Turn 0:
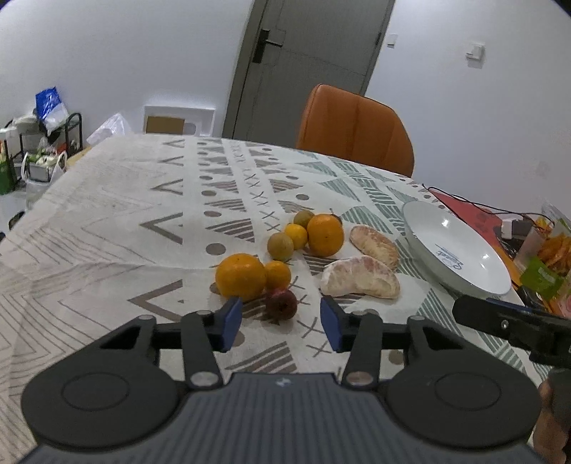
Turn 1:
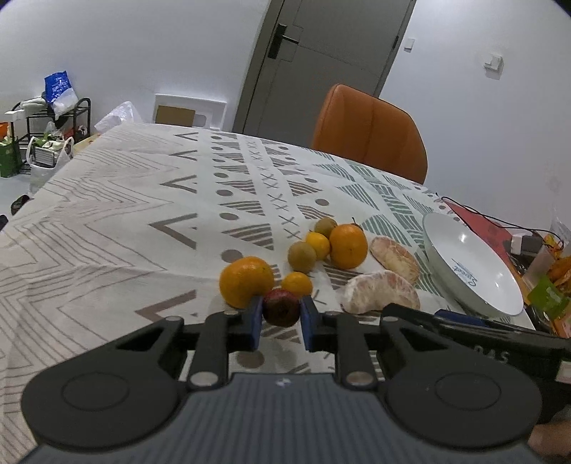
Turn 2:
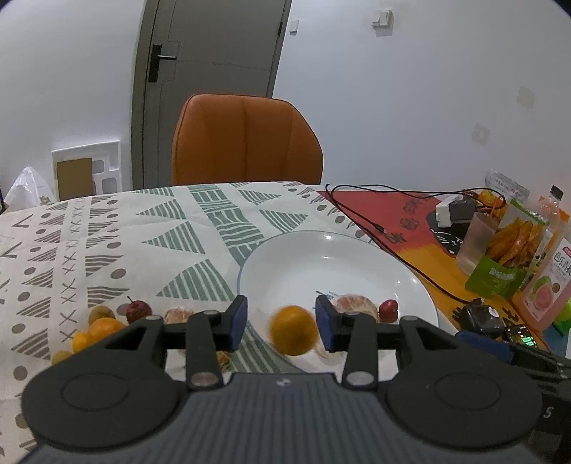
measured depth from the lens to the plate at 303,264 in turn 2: 12.2 inches.
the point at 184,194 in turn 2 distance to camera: 16.8 inches.
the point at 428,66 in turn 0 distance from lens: 41.0 inches.
